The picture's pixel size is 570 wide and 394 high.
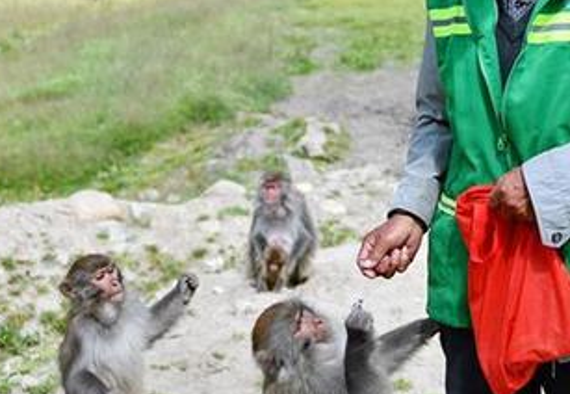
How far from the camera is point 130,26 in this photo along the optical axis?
1175cm

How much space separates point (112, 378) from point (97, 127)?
5.54m

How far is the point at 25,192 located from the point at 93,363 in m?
4.75

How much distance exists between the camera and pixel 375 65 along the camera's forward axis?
14.6 metres

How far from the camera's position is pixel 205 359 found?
655 cm

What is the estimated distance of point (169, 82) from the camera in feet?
36.3

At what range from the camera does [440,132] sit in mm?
3338

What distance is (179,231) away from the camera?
8.45m

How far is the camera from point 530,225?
9.44 feet

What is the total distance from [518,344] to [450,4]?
3.00 feet

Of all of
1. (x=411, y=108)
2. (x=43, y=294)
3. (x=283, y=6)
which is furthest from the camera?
(x=283, y=6)

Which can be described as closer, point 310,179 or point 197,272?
point 197,272

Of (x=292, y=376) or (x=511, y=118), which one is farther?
(x=292, y=376)

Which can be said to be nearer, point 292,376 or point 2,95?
point 292,376

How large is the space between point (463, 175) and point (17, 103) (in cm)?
708

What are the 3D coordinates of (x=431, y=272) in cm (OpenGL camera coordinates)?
(41, -21, -318)

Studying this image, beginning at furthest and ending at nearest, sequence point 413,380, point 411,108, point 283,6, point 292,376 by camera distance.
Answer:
point 283,6, point 411,108, point 413,380, point 292,376

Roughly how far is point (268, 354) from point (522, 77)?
4.75 feet

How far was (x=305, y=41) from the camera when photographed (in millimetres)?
15686

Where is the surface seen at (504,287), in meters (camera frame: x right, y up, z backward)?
(0.56, -0.23, -2.91)

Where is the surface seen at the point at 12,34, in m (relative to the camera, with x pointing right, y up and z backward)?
(-2.57, 1.53, -10.55)

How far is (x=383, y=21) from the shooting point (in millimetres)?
17989

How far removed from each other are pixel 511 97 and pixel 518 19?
24 cm
